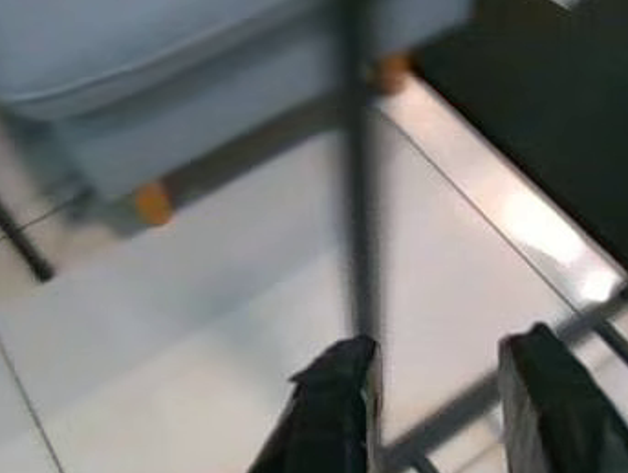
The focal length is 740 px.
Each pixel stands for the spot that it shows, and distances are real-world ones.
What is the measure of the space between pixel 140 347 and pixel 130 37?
0.361 m

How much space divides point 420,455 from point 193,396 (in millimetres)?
300

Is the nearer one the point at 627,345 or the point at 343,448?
the point at 343,448

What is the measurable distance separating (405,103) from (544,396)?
3.059 ft

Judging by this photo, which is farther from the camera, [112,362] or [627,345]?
[112,362]

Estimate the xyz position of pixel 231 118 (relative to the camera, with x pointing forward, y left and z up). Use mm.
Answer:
(792, 84, 124)

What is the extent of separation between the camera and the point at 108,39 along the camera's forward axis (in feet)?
2.055

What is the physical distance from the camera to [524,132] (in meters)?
0.882

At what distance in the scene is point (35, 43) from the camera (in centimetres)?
61.4

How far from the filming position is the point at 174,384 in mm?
813

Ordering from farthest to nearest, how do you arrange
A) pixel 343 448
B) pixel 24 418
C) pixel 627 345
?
1. pixel 24 418
2. pixel 627 345
3. pixel 343 448

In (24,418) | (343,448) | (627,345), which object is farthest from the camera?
(24,418)

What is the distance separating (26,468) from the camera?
0.787m

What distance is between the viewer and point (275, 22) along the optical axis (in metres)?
0.714

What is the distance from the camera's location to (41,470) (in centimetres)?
78.3

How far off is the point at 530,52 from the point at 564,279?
31.2 centimetres

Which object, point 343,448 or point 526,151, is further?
point 526,151

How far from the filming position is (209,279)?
0.878m

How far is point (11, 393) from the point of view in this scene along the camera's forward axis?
83.5 centimetres

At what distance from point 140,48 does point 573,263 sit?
0.517m

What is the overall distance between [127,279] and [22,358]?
144mm

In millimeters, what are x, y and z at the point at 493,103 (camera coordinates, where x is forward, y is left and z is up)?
(913, -225, 165)

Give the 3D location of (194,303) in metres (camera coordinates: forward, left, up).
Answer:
(0.864, 0.135, -0.078)
